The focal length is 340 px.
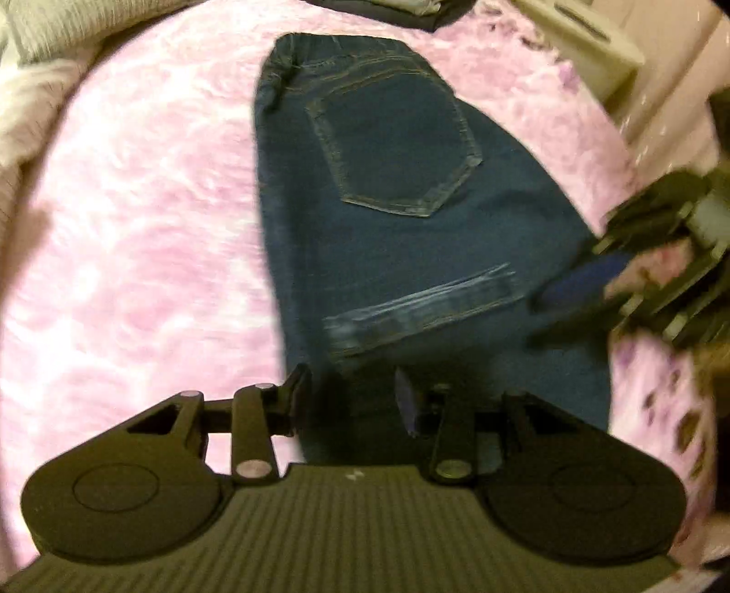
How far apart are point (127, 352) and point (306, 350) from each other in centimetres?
16.2

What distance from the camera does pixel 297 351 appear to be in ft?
0.794

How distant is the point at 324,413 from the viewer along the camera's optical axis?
0.737 ft

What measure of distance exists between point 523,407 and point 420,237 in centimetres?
21.3

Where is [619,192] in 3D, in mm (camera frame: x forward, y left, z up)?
(319, -318, 130)

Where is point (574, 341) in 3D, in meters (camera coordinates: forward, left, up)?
(0.234, -0.170, -0.037)

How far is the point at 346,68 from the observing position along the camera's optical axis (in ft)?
1.147

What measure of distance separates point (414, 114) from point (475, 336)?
247 millimetres

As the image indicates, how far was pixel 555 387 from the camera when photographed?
22.5 centimetres

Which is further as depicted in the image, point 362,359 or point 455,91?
point 455,91

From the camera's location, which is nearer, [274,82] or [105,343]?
[105,343]

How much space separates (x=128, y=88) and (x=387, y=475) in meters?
0.612

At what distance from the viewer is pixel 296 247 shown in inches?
10.63

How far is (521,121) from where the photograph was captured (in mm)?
356

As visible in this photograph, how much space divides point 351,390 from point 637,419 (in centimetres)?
26.7

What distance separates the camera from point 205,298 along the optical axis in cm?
26.2

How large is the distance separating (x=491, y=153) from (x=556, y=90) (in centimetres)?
23.4

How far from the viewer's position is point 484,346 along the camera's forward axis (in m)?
0.238

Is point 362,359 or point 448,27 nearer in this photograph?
point 362,359

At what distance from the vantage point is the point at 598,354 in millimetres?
235

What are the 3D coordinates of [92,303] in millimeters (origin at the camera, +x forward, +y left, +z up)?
(248, 263, -7)
